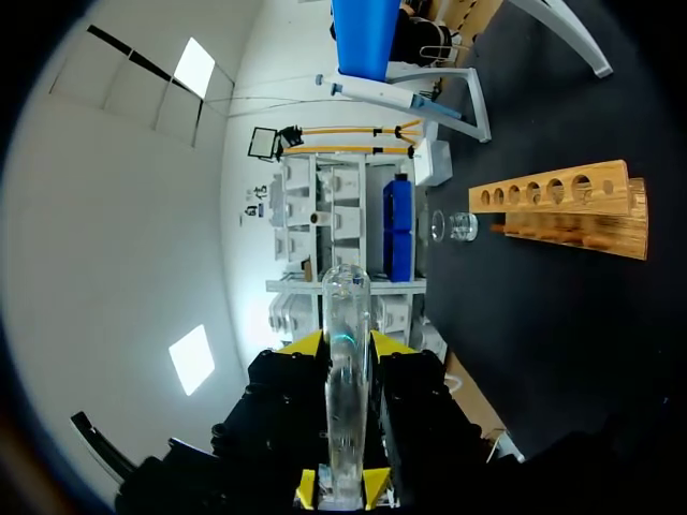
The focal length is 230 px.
pixel [286, 303] depth from viewpoint (centimetres) = 210
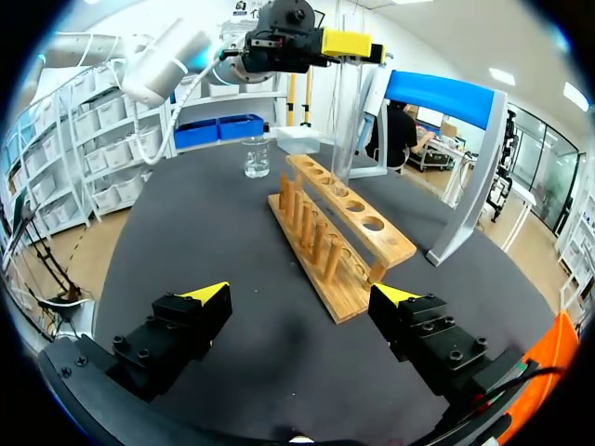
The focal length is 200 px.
the test tube located at [343, 130] depth from viewpoint (centimetres) = 17
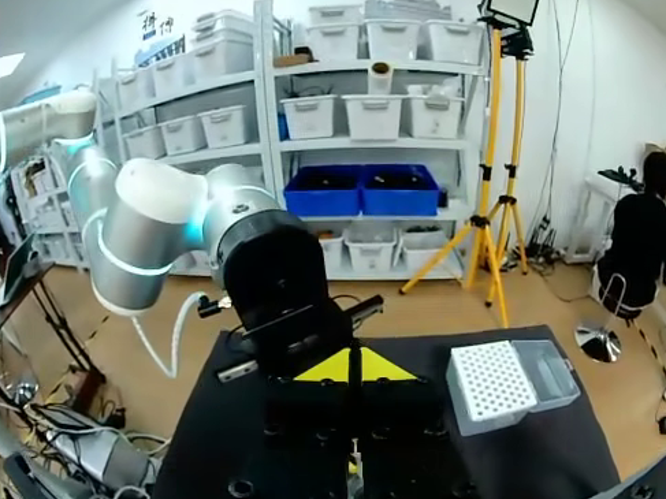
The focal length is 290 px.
the tip box located at [510, 387] depth from viewpoint (centimetres) = 31
